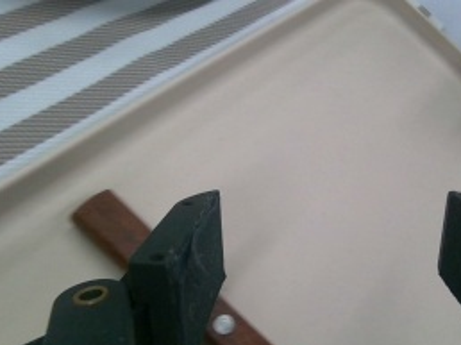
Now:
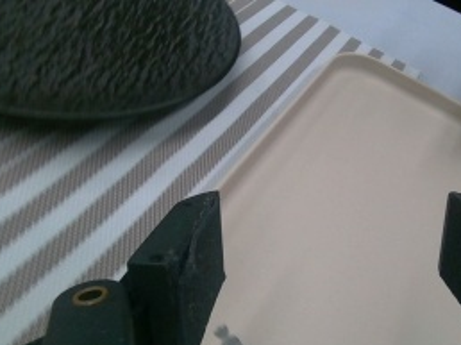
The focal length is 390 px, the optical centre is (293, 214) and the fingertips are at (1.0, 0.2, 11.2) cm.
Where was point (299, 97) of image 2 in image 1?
[303, 9]
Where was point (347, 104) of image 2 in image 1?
[357, 37]
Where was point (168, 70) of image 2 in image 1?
out of view
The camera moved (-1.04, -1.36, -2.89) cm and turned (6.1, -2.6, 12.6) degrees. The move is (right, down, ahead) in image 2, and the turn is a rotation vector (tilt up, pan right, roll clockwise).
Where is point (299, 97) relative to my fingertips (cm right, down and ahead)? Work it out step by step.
Match in image 1: (303, 9)
Lens distortion: small
Without the rotation = (303, 9) rotated by (-6.1, 2.6, -12.6) degrees = (281, 60)
Parallax in y = 60 - 97 = -37 px
Pixels from centre = 60 - 214 = -154 px
Depth = (focal length * move down - pixels from centre * move ahead) / parallax = (390 * (-1.36) - (-154) * (-2.89)) / (-37) = (-530.4 - 445.06) / (-37) = -975.46 / (-37) = 26.4 cm
Right of the camera = (x - centre x) * depth / focal length = (299 - 293) * 26.4 / 390 = 0.4 cm
Down from the camera = (y - centre y) * depth / focal length = (97 - 214) * 26.4 / 390 = -7.9 cm
From the fingertips = (right, down, depth) - fingertips = (0.4, -7.9, 26.4) - (1.0, 0.2, 11.2) = (-0.6, -8.1, 15.2) cm
Between the fingers? no
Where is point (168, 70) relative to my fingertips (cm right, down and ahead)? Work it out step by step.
Match in image 1: out of view, so can't triangulate
Depth by eye: about 24.3 cm
Right of the camera = (x - centre x) * depth / focal length = (168 - 293) * 24.3 / 390 = -7.8 cm
Down from the camera = (y - centre y) * depth / focal length = (70 - 214) * 24.3 / 390 = -9.0 cm
From the fingertips = (right, down, depth) - fingertips = (-7.8, -9.0, 24.3) - (1.0, 0.2, 11.2) = (-8.8, -9.2, 13.1) cm
Between the fingers? no
